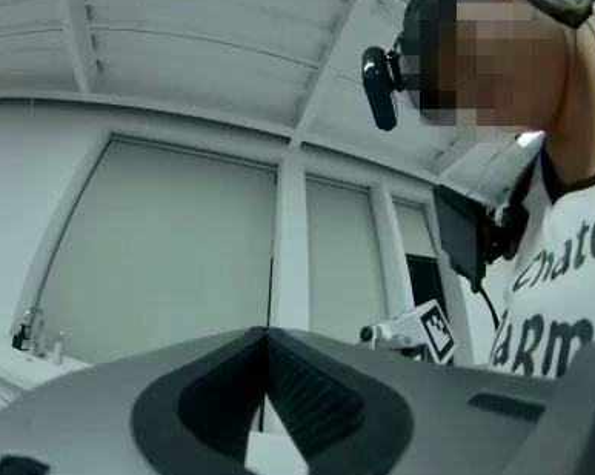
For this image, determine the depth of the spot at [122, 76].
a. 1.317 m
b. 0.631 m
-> a.
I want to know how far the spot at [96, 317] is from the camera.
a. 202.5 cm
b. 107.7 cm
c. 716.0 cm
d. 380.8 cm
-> b.
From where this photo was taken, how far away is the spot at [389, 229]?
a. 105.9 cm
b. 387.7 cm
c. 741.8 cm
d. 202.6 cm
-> d.
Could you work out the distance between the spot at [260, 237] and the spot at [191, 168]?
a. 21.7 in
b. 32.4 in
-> b.
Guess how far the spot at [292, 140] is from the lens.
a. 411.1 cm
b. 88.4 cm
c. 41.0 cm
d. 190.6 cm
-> d.
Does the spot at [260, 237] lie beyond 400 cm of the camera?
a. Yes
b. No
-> b.
